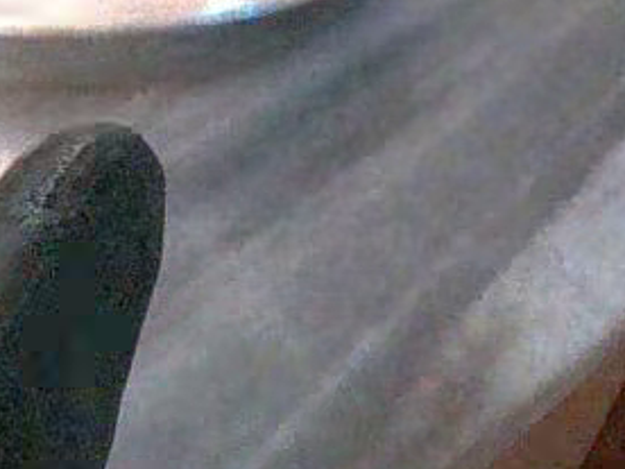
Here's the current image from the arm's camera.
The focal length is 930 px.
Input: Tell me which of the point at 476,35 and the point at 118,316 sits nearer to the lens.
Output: the point at 118,316
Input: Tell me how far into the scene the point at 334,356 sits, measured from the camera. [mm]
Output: 150 mm
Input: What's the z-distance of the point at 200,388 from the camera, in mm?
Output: 145 mm
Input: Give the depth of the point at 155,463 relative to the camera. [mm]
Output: 136 mm
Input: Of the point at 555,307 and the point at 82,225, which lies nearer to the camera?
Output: the point at 82,225
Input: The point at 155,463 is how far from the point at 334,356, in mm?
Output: 32 mm
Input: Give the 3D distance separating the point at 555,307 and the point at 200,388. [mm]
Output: 63 mm
